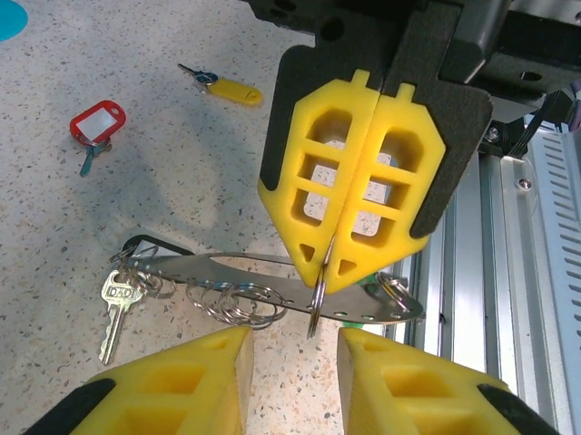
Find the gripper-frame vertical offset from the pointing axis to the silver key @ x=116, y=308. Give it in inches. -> Move the gripper 2.6 in down.
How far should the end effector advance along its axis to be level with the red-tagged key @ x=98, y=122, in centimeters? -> 18.8 cm more.
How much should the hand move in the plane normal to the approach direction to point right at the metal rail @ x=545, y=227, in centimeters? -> Move 19.4 cm right and 5.8 cm down.
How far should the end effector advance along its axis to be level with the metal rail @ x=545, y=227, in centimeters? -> 17.6 cm more.
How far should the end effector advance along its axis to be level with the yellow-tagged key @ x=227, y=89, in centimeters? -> 25.2 cm more.
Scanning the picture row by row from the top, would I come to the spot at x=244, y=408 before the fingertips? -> No.
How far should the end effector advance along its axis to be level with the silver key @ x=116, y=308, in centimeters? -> 8.5 cm more.
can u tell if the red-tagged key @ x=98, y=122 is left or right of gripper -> The answer is left.
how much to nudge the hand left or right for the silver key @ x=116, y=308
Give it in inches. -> I'd say 4.0 in left.
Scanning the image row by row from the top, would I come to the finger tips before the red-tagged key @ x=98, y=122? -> No.
